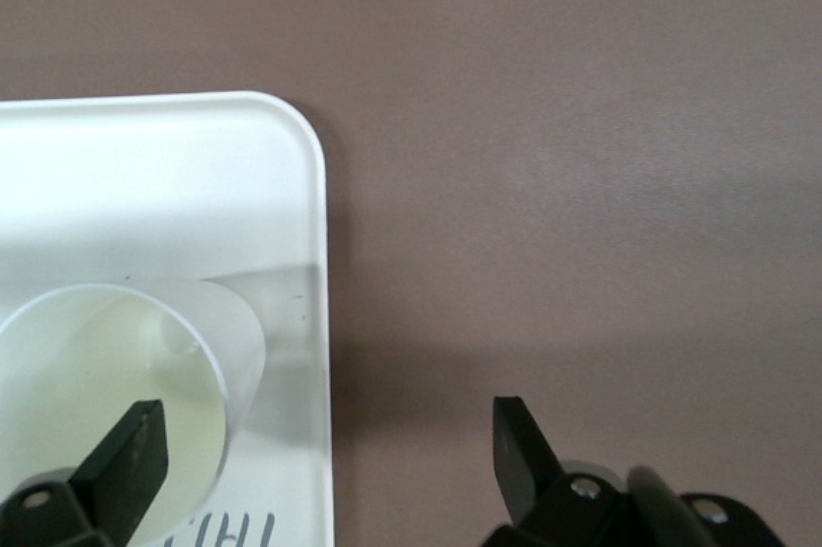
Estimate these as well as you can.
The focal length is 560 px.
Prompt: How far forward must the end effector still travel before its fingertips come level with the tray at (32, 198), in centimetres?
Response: 8.7

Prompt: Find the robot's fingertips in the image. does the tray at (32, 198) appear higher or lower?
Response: higher

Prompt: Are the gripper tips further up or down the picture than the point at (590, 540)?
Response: up

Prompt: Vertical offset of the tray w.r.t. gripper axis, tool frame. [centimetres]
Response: up 5.3

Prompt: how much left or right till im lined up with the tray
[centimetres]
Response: left 13.5

